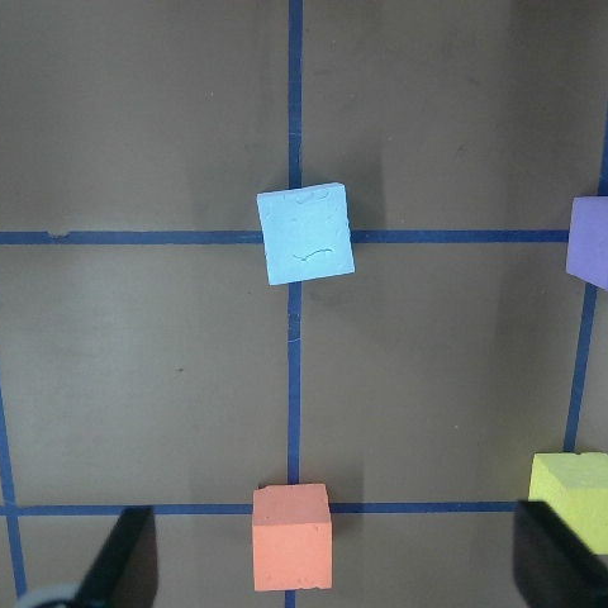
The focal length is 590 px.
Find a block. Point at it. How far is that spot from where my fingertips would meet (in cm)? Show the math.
Where the fingertips would meet: at (330, 516), depth ≈ 16.0 cm
Block: at (291, 528), depth ≈ 45.7 cm
Forward = object depth - fingertip depth = 45.7 - 16.0 = 29.7 cm
Right of the fingertips ≈ -0.8 cm
Down from the fingertips ≈ 11.7 cm
Straight-line distance = sqrt(forward^2 + right^2 + down^2) = sqrt(29.7^2 + (-0.8)^2 + 11.7^2) = 31.9 cm
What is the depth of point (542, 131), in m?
0.442
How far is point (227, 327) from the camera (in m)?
0.476
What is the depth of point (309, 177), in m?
0.448
